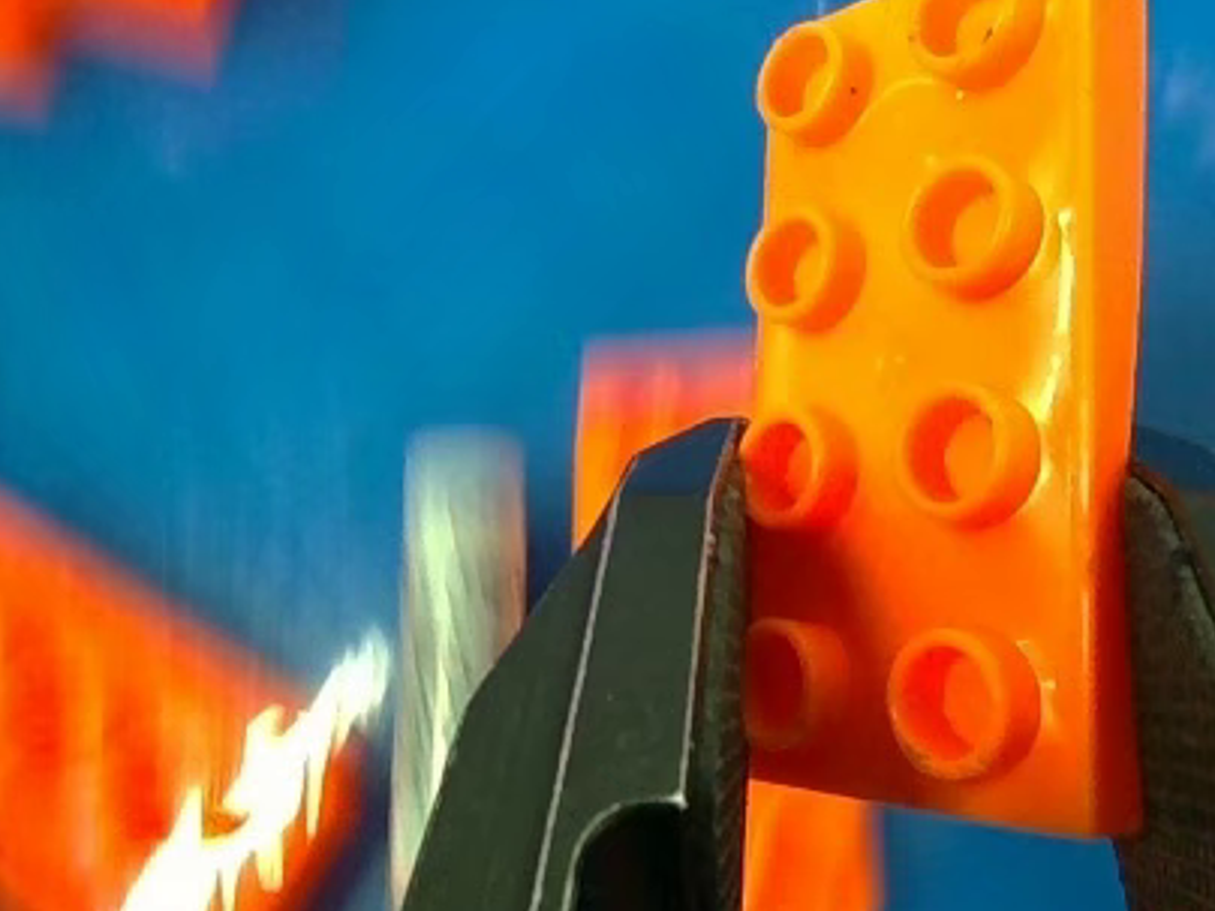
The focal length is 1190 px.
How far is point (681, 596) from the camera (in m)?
0.072
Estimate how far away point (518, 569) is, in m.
0.137
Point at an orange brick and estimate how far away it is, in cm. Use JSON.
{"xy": [942, 269], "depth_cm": 8.8}
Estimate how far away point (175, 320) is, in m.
0.156
